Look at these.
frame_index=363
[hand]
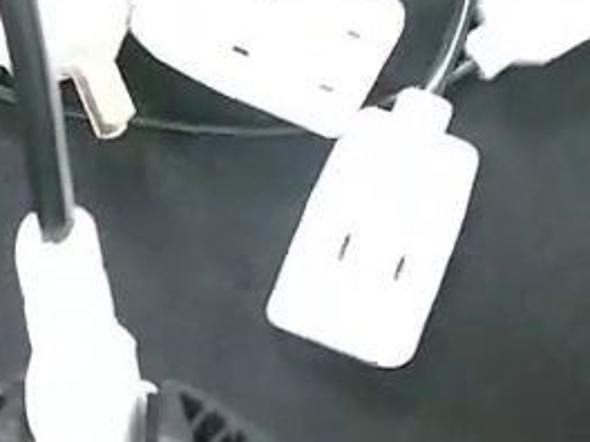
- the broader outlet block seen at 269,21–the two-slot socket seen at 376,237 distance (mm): 48
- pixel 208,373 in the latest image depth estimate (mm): 221
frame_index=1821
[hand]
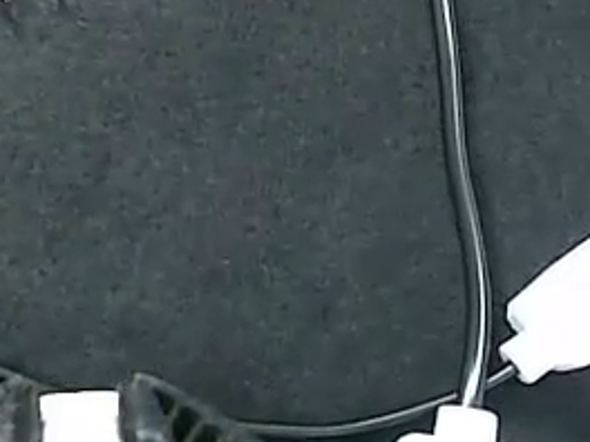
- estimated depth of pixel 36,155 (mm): 229
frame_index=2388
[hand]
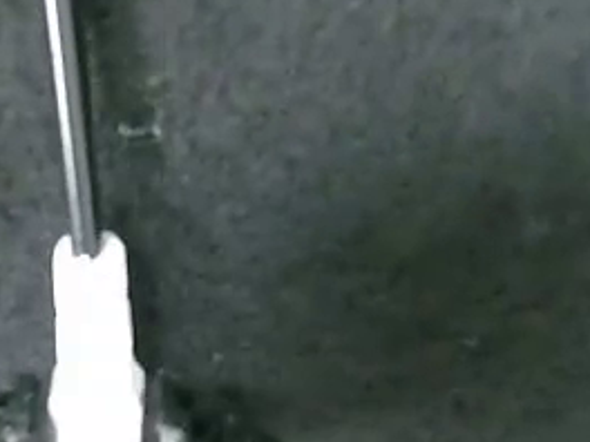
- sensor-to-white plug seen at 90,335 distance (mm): 109
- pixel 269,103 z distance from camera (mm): 106
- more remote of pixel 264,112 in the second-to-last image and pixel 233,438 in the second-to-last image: pixel 264,112 in the second-to-last image
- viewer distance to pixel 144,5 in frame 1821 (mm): 243
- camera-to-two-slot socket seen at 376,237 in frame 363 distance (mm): 206
